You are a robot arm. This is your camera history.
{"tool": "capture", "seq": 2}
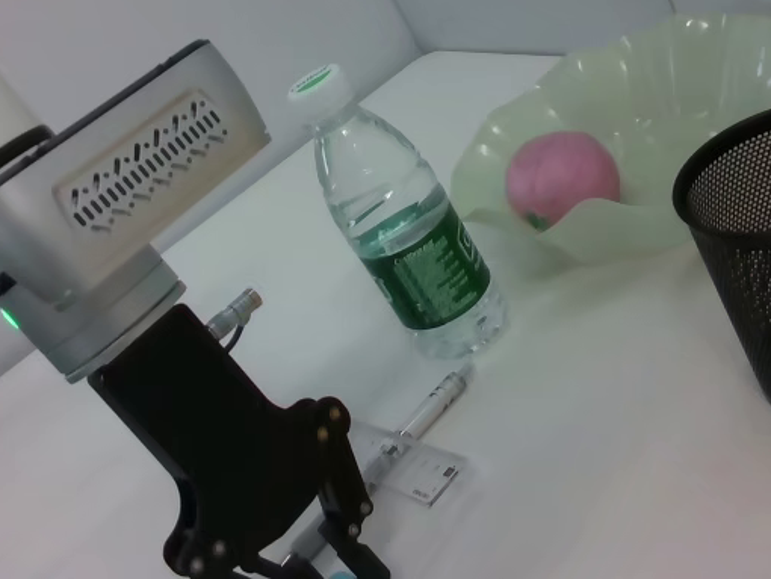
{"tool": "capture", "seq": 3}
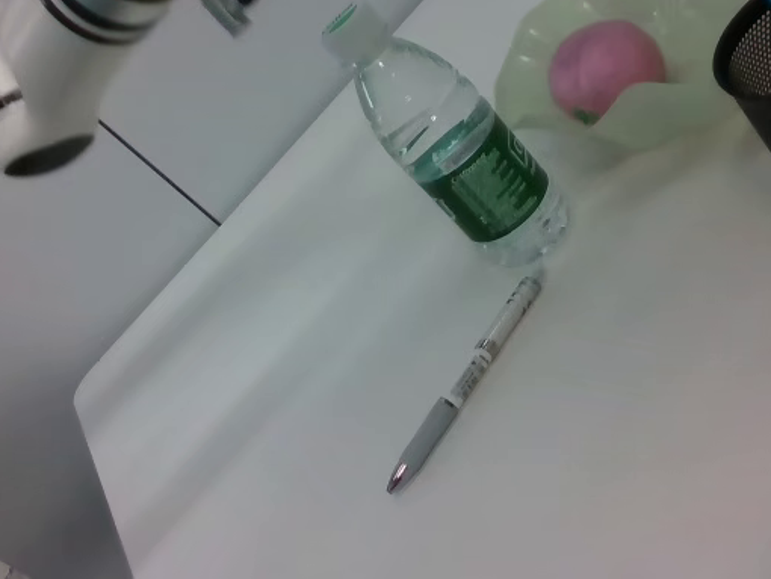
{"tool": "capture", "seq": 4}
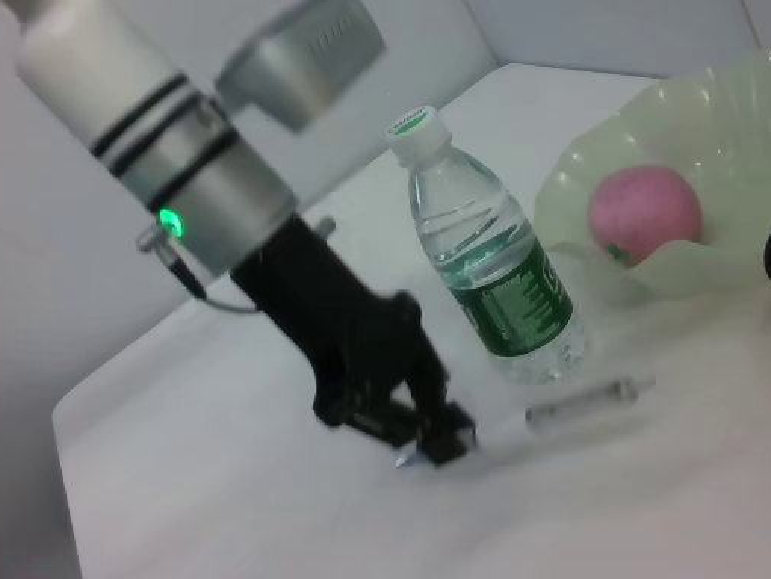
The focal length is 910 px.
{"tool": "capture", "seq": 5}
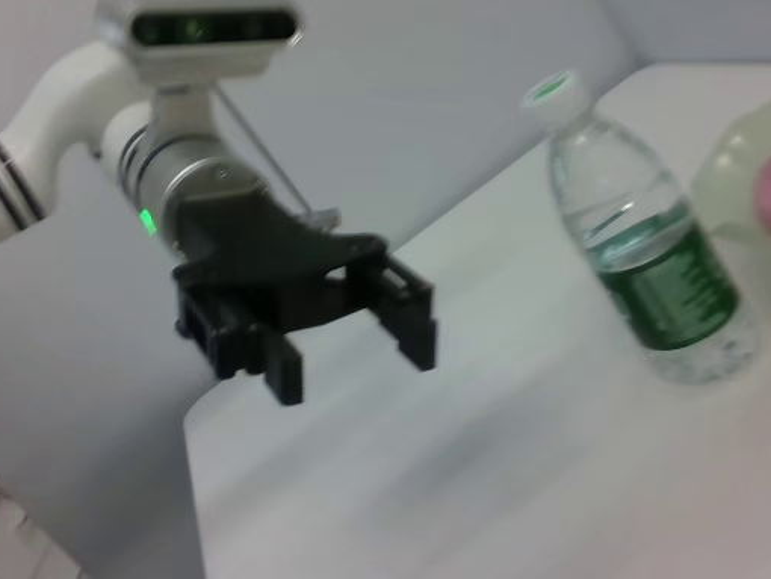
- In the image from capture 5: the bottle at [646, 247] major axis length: 0.181 metres
